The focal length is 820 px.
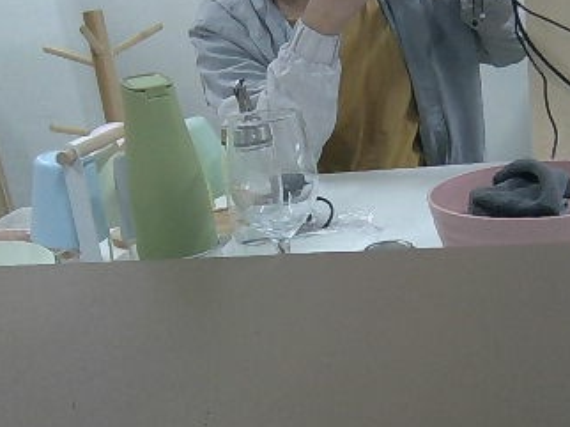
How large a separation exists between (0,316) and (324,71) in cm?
67.1

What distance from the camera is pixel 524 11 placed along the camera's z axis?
1087 mm

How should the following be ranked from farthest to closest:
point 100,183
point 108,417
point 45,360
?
point 100,183, point 45,360, point 108,417

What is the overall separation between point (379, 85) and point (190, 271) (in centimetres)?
81.4

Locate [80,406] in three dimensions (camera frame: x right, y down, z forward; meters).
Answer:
(-0.106, 0.101, 0.434)

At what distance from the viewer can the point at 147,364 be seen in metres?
0.47

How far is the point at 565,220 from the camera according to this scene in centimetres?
63.1

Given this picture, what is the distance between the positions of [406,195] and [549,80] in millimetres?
245

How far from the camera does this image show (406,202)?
1.09 metres

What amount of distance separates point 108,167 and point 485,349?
0.54 meters

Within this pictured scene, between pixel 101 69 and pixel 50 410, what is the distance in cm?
68.7

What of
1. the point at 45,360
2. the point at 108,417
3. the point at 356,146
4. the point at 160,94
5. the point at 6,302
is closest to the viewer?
the point at 108,417

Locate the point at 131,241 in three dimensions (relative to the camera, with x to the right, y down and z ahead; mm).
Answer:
(-147, 28, 813)

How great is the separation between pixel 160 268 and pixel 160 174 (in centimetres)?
9.0

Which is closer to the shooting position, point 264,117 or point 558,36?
point 264,117

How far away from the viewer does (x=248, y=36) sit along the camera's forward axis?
135.4cm

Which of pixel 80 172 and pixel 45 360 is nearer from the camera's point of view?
pixel 45 360

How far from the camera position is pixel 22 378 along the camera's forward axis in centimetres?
48.0

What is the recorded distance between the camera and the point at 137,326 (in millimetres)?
529

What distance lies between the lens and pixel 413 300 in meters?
0.50

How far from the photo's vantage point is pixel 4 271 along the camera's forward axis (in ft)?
2.25

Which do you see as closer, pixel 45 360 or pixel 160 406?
pixel 160 406

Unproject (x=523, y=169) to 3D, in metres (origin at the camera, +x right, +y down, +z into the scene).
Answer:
(0.211, -0.040, 0.721)
